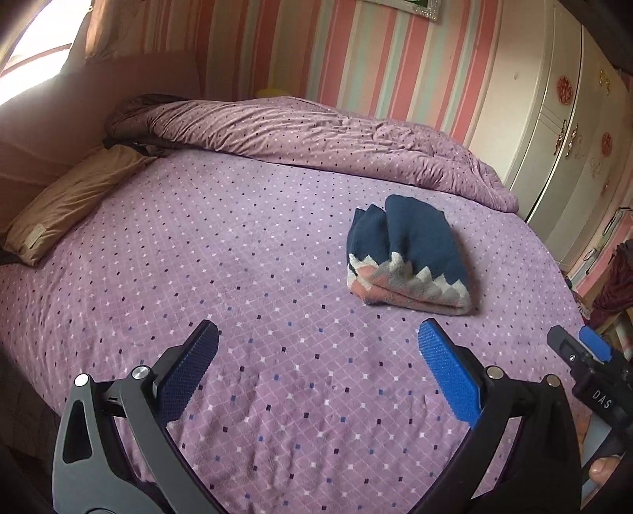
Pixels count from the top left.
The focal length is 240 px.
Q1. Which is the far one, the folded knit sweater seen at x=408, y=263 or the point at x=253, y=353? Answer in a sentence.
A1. For the folded knit sweater seen at x=408, y=263 versus the point at x=253, y=353, the deeper object is the folded knit sweater seen at x=408, y=263.

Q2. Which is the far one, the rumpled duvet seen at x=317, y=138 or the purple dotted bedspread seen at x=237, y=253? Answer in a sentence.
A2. For the rumpled duvet seen at x=317, y=138 versus the purple dotted bedspread seen at x=237, y=253, the deeper object is the rumpled duvet.

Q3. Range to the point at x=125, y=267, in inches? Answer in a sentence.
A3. The range from the camera to the point at x=125, y=267 is 15.7 in.

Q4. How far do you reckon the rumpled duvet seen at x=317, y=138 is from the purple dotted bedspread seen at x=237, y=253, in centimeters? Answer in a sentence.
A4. In the real scene, the rumpled duvet seen at x=317, y=138 and the purple dotted bedspread seen at x=237, y=253 are separated by 57.6 cm, point to point.

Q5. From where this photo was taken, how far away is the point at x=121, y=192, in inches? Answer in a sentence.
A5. From the viewpoint of this photo, the point at x=121, y=192 is 24.3 in away.

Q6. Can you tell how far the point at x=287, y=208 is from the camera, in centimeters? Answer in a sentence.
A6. Looking through the camera, the point at x=287, y=208 is about 65.3 cm away.

